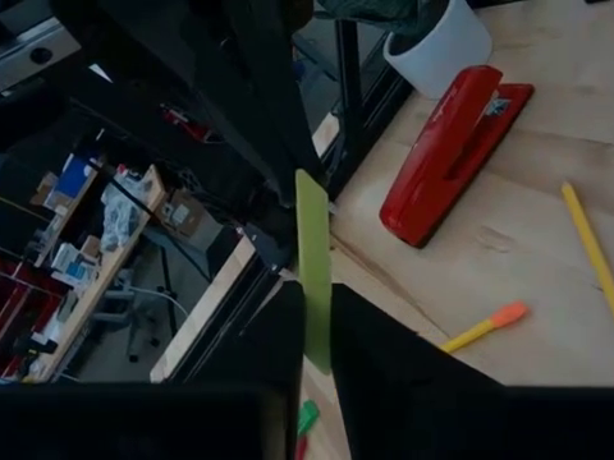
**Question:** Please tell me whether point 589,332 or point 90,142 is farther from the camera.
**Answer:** point 90,142

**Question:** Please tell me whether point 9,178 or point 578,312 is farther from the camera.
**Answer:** point 9,178

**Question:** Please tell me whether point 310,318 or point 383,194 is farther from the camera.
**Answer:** point 383,194

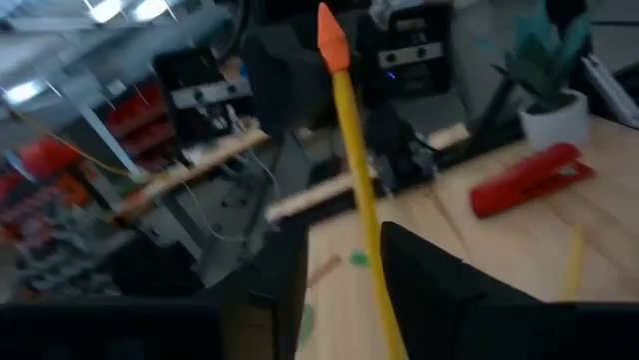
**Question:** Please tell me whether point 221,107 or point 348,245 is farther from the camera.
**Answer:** point 348,245

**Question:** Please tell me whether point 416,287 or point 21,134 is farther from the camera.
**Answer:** point 21,134

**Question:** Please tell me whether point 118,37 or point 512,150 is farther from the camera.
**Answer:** point 118,37

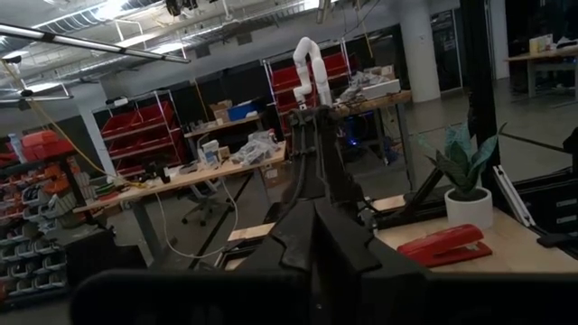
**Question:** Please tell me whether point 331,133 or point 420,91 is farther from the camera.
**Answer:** point 420,91

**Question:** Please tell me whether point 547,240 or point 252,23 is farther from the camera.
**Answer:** point 252,23

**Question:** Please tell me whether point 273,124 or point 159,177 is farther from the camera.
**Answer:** point 273,124

